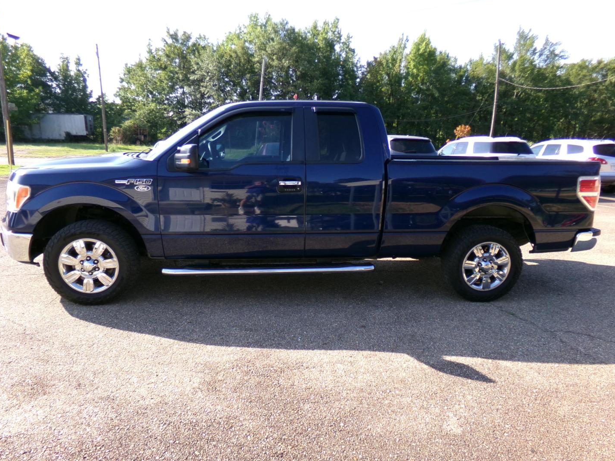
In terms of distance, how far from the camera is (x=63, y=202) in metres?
3.69

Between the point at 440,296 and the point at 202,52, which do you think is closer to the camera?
the point at 440,296

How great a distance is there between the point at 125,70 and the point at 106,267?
59.8 metres

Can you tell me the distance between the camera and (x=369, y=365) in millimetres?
2986

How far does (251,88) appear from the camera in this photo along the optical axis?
3997 centimetres

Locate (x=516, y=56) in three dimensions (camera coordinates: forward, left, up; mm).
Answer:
(48334, -25617, 21333)

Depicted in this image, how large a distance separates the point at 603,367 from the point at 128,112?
56518 mm

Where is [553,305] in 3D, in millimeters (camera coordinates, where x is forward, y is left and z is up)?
(4205, -2616, -799)

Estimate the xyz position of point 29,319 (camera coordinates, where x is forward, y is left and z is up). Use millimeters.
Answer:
(3580, 2527, -811)

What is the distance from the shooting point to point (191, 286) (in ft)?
15.0

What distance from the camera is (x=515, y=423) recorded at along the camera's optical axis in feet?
7.78

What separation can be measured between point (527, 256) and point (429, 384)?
4.37 metres

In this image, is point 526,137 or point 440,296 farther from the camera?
point 526,137

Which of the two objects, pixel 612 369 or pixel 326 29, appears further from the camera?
pixel 326 29

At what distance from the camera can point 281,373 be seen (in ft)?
9.38

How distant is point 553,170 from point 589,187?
18.0 inches

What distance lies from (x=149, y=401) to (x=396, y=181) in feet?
9.30

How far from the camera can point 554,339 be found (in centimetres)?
344

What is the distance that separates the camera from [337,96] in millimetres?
41676

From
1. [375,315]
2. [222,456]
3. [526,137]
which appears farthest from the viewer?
[526,137]

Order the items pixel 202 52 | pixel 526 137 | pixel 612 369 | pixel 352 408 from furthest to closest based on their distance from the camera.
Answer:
pixel 526 137, pixel 202 52, pixel 612 369, pixel 352 408

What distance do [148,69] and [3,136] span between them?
17.9 meters

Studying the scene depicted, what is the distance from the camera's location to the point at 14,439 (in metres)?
2.15
